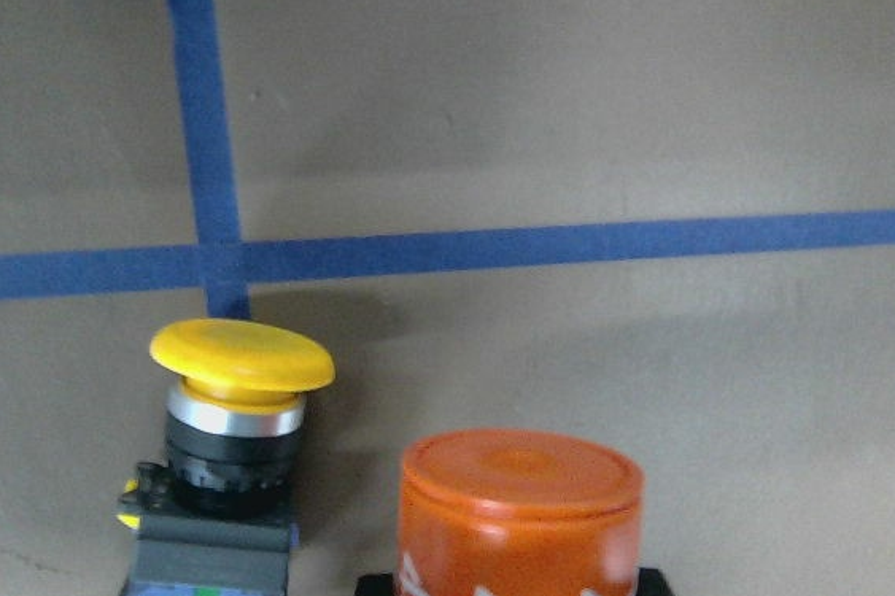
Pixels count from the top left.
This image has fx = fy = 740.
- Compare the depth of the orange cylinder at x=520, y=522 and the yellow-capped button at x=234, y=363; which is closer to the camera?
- the orange cylinder
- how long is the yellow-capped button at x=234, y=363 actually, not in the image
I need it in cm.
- 3.6 cm
